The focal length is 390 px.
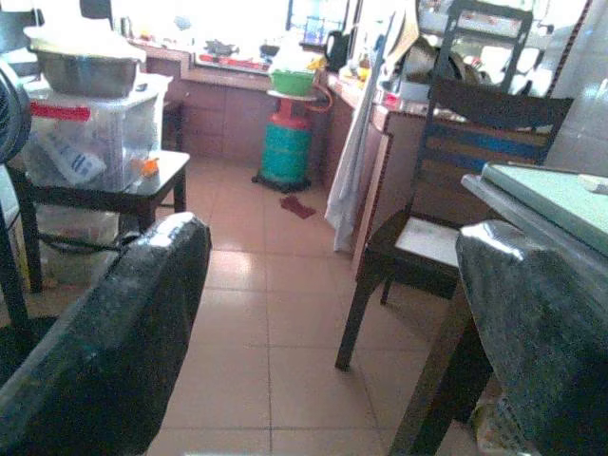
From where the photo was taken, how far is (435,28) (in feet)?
3.80

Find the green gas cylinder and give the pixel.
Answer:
(284, 148)

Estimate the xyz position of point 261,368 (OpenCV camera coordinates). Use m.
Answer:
(-0.120, 0.407, 1.082)

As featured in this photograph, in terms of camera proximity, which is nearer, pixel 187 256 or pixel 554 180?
pixel 187 256

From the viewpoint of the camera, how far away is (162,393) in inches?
2.87

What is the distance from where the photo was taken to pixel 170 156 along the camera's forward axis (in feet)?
4.25

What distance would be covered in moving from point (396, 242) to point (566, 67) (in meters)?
0.87

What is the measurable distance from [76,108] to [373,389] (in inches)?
41.10

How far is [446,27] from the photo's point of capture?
1.16 metres

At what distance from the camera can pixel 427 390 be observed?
729 mm

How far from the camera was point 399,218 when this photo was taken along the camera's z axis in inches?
45.16

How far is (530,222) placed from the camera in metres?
0.46

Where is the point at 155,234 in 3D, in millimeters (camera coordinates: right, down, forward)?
(-31, 2, 79)

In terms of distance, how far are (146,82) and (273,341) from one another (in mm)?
887

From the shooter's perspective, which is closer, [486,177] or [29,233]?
[486,177]

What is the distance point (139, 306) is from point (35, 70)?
1384 millimetres

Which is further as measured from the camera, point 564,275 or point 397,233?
point 397,233

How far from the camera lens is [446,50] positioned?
1182mm
